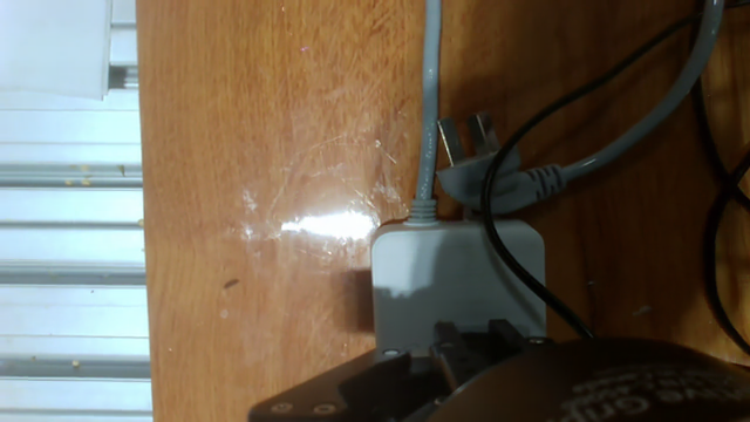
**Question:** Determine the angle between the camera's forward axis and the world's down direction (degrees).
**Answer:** 5 deg

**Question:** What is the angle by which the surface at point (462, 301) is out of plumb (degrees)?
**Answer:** 88 deg

